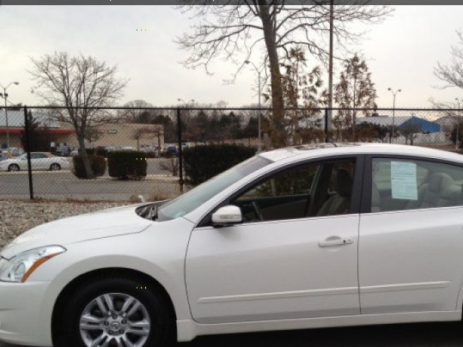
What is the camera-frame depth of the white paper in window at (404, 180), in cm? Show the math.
Edges: (403, 161), (404, 200)
True size across the line of sight ~ 30.5 cm
Apparent size = sqrt((404 - 403)**2 + (200 - 161)**2) = 39 px
Focal length ~ 590 px
Depth = focal length * true size / apparent size = 590 * 30.5 / 39 = 461.4 cm
